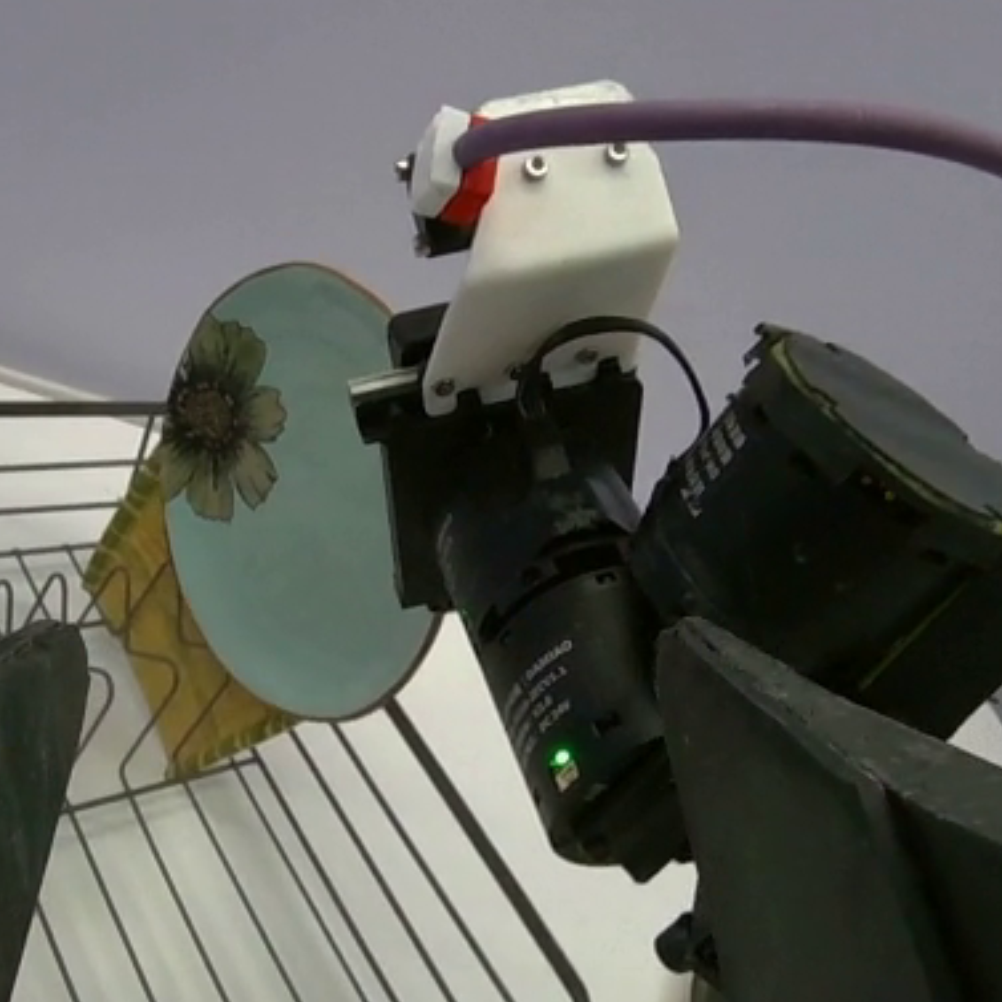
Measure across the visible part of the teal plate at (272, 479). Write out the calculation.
Real size ≈ 18.7 cm
Edges: (255, 275), (325, 718)
Size in the image = √((325 − 255)² + (718 − 275)²) = 448 px
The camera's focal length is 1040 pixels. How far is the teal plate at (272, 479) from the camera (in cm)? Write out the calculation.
Depth = focal length × real size / size in the image = 1040 × 18.7 / 448 = 43.4 cm
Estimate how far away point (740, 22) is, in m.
0.645
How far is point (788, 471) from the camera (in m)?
0.189
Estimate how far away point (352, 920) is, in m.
0.521
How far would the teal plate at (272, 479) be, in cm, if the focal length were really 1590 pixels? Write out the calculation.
Depth = focal length × real size / size in the image = 1590 × 18.7 / 448 = 66.4 cm
